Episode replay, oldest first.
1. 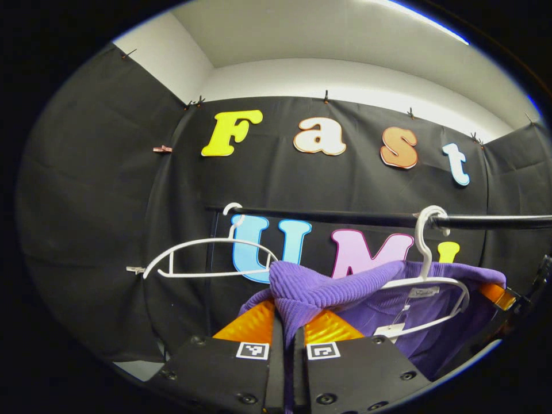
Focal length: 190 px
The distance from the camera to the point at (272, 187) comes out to 0.76 meters.
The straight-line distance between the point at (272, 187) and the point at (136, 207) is 0.73 meters.
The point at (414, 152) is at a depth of 0.66 meters.
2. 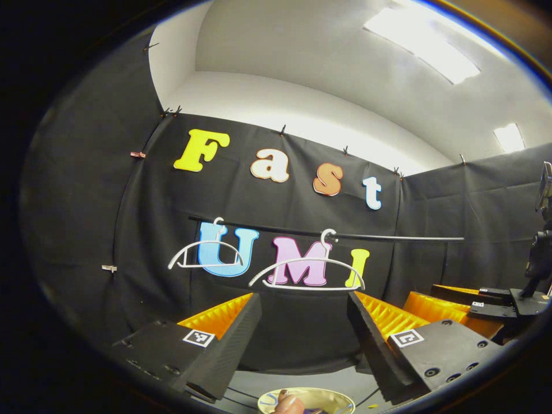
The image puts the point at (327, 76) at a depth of 1.49 meters.
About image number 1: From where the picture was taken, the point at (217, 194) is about 0.82 meters away.
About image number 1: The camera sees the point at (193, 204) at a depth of 0.83 meters.
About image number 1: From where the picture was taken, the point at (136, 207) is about 0.76 meters away.
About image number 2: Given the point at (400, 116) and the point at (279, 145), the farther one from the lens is the point at (400, 116).
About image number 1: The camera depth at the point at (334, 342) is 0.06 meters.
